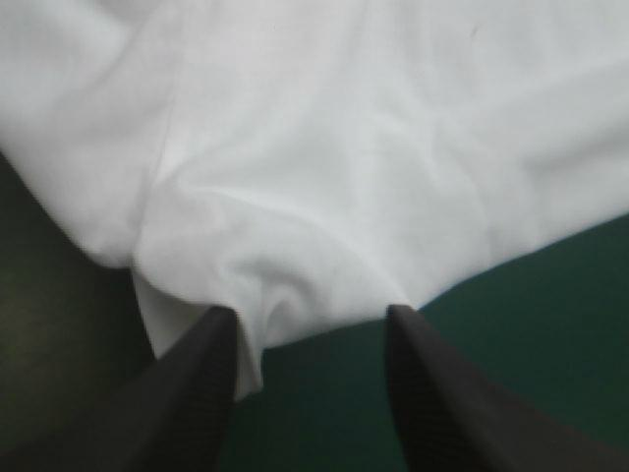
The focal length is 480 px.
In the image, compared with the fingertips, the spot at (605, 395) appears lower.
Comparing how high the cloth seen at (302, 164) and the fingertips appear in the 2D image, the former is higher.
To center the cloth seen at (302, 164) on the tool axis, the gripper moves 0.004 m left and 0.030 m up.
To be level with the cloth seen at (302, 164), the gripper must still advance 0.053 m.
